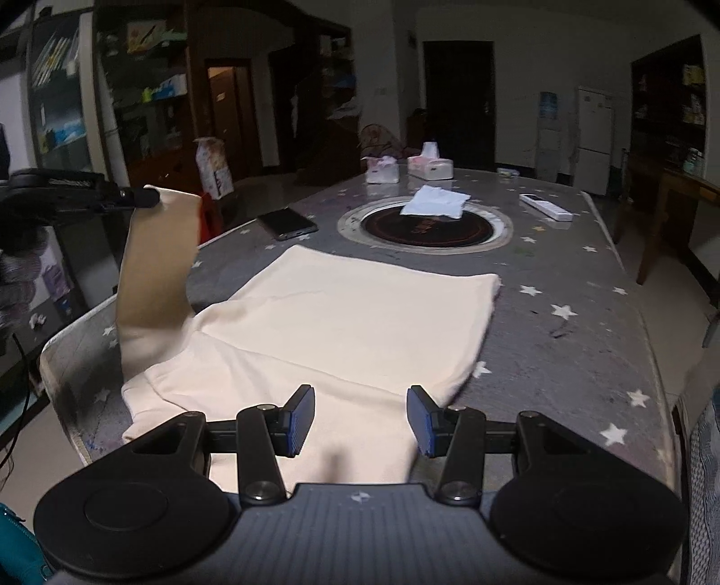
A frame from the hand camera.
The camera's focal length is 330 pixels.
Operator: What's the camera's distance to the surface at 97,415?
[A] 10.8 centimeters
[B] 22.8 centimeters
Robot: B
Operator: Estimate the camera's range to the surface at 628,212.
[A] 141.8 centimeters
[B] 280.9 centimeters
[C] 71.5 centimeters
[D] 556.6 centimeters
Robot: B
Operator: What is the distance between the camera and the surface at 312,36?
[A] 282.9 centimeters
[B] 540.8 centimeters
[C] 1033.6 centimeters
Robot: A
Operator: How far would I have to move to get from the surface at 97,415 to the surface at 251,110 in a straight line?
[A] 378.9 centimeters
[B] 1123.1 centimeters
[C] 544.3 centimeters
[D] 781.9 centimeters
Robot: C
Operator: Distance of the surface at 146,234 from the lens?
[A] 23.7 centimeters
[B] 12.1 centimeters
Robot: A
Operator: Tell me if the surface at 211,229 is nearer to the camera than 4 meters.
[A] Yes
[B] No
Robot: A
